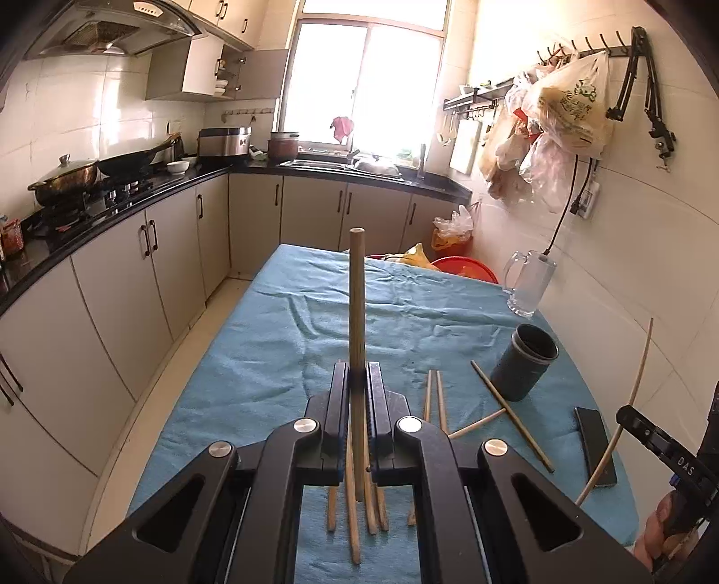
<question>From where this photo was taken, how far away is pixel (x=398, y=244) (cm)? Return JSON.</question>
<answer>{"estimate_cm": 163.1}</answer>
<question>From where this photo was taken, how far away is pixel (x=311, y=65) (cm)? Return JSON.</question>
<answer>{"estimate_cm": 151.5}</answer>
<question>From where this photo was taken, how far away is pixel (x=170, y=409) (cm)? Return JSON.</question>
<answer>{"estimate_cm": 91.3}</answer>
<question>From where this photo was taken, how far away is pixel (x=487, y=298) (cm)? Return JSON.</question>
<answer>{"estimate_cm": 63.4}</answer>
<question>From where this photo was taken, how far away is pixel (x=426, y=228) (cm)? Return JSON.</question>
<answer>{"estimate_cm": 156.5}</answer>
